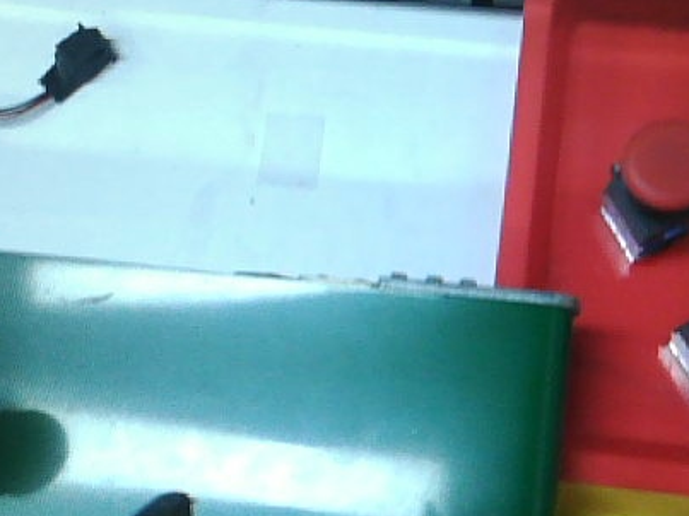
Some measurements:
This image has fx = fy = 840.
The black connector at pixel column 86, row 52 sits 432 millimeters from the camera.
The longest side of the black connector at pixel column 86, row 52 is approximately 39 millimeters.
